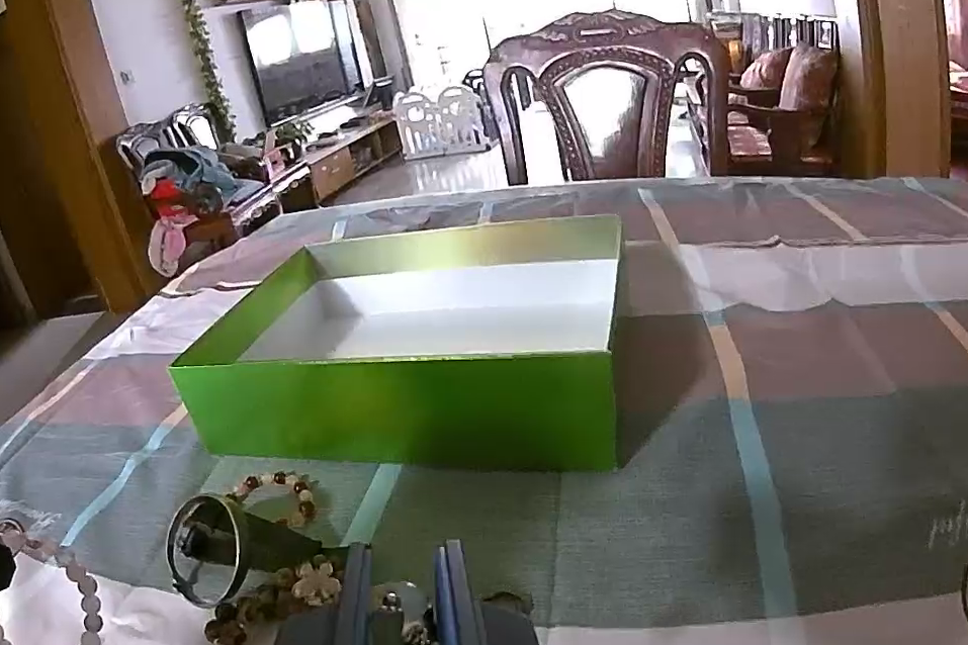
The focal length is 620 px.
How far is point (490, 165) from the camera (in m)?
4.27
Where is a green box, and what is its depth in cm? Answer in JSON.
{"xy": [520, 364], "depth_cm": 29.5}
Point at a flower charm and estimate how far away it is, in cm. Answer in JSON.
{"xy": [318, 583], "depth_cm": 27.9}
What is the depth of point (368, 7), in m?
5.21
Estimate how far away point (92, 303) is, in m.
3.59
